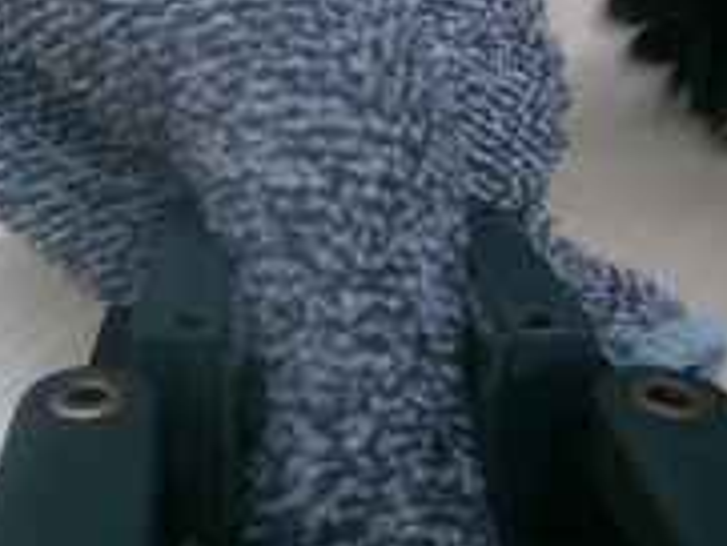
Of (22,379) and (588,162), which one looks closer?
(22,379)

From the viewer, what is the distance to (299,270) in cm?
8.2

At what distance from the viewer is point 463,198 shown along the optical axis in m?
0.097

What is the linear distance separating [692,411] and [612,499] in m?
0.011

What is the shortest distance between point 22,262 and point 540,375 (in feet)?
0.437

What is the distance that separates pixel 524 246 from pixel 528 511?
0.026 metres

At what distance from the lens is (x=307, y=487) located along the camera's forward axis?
0.078m

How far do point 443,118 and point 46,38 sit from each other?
0.140 feet

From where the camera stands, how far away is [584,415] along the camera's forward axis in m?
0.078

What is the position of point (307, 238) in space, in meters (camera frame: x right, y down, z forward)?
(-0.005, -0.003, 0.082)

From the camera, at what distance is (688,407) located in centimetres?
7.6

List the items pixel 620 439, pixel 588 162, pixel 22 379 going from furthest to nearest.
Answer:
pixel 588 162
pixel 22 379
pixel 620 439

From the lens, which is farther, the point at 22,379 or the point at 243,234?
the point at 22,379

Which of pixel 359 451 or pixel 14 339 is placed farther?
pixel 14 339

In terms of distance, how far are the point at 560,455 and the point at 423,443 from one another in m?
0.012

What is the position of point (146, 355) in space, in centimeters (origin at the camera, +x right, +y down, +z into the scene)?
(-1.9, 0.7, 7.4)

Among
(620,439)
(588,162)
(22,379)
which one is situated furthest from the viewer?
(588,162)

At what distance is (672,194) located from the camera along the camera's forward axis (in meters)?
0.217

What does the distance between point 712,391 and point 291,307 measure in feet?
0.119

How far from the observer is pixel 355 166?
84 millimetres

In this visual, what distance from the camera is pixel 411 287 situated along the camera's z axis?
0.084m

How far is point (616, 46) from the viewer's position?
0.768 ft

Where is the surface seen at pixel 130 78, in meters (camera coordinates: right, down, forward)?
(-0.024, -0.020, 0.086)
